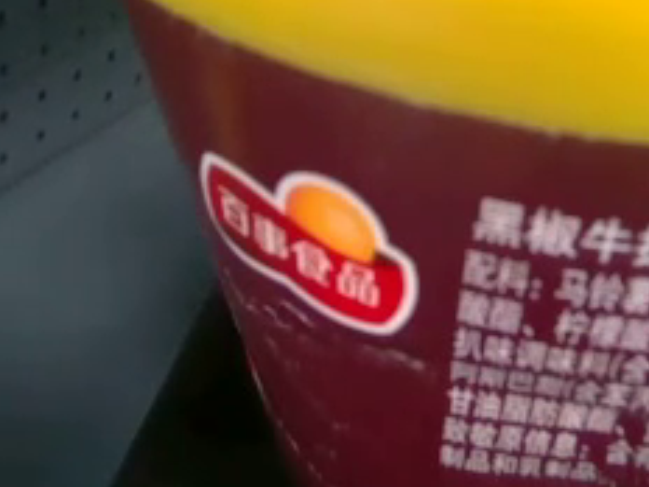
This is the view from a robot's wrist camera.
Where along the depth axis is the spot at [26, 452], counting from the camera? Use cm. Tell me briefly.
=> 34.5 centimeters.
Give me the direct distance from the spot at [558, 256] to the spot at [107, 384]. Use cm. Answer in a sentence.
=> It comes to 35.4 centimeters.
What distance is the spot at [409, 474] from the camera at? Use cm. Tell me briefly.
=> Maybe 5.9 centimeters.
The spot at [26, 452] and the spot at [409, 474]: distance? Use cm. Tell me briefly.
=> About 31.4 centimeters.
Is the spot at [121, 292] or is the spot at [558, 256] the farther one from the camera? Tell me briefly.
=> The spot at [121, 292].
What's the depth to the spot at [107, 384]? Use cm. Answer in a sentence.
=> It's about 37.8 centimeters away.
